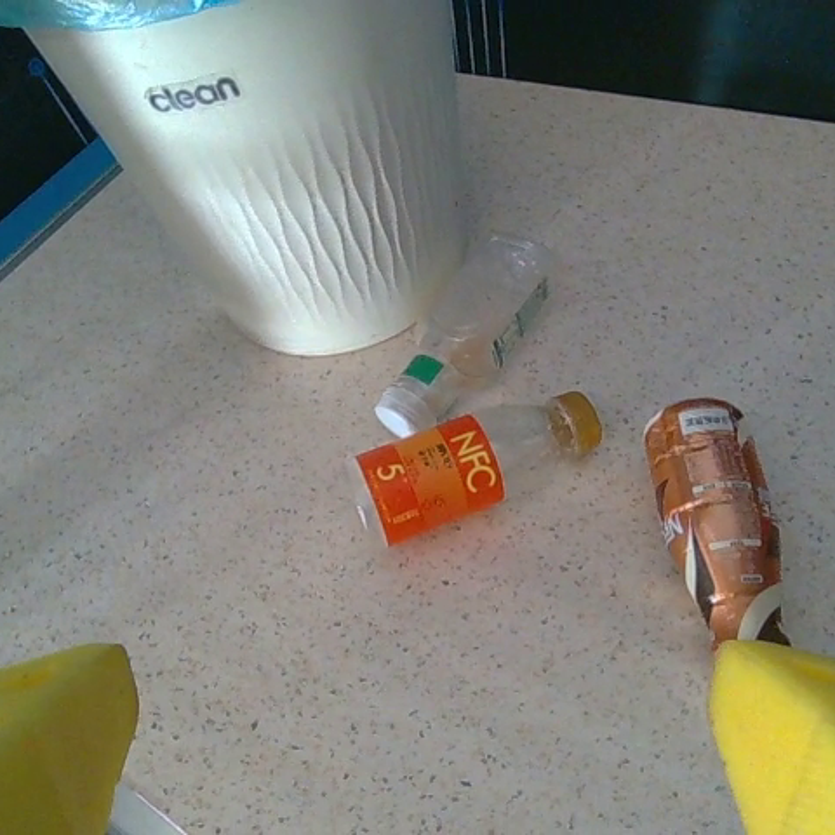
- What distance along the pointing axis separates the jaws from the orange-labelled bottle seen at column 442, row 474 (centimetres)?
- Looks like 27 cm.
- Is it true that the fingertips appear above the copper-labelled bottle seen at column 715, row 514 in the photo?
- No.
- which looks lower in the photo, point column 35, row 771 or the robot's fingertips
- Point column 35, row 771 is lower in the photo.
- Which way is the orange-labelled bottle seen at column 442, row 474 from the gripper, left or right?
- The answer is right.
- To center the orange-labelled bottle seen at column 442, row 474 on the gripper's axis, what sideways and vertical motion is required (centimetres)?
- In the gripper's own frame, pointing the fingers straight at the orange-labelled bottle seen at column 442, row 474 calls for a shift of 2 cm to the right and 13 cm down.
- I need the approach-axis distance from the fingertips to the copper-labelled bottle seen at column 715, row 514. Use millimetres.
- Still 226 mm.
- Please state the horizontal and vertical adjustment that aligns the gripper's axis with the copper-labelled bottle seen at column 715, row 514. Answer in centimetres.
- It's 16 cm to the right and 12 cm down.
